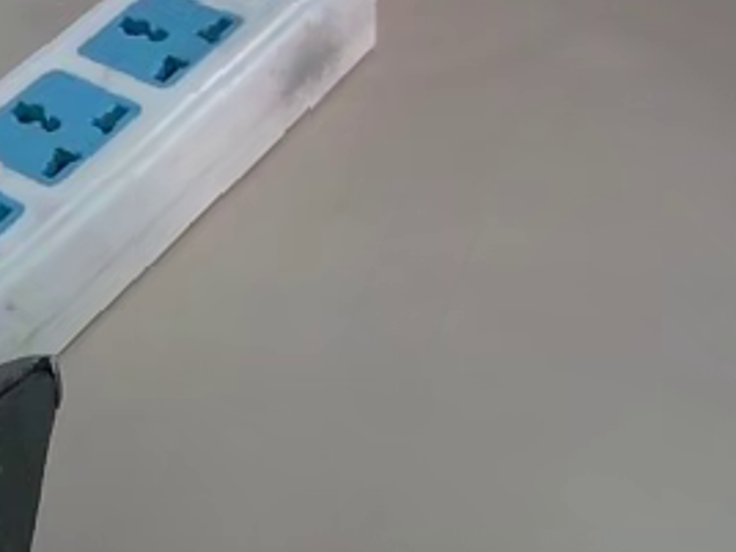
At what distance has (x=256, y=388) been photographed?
25.4cm

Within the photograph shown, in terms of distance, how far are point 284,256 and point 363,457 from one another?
0.211 feet

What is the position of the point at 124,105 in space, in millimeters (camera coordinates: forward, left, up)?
(274, 62, 43)

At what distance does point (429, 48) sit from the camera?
0.33 meters

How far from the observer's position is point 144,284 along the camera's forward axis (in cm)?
27.8

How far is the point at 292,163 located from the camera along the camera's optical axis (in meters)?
0.30

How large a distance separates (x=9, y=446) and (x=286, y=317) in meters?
0.18

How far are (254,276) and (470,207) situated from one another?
0.06 meters

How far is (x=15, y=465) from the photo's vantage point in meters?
0.09

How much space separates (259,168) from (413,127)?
0.04m

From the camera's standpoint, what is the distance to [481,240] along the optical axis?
280mm

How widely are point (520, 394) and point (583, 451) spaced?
0.066 feet

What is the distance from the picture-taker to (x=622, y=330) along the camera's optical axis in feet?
0.85

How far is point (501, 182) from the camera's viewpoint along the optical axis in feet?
0.96

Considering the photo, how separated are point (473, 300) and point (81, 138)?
0.10m

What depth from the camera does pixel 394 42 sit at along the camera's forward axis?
13.19 inches

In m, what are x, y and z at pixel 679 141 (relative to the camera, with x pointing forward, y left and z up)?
(0.299, -0.084, 0.036)

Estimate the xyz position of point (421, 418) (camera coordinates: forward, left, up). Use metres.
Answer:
(0.246, -0.012, -0.033)
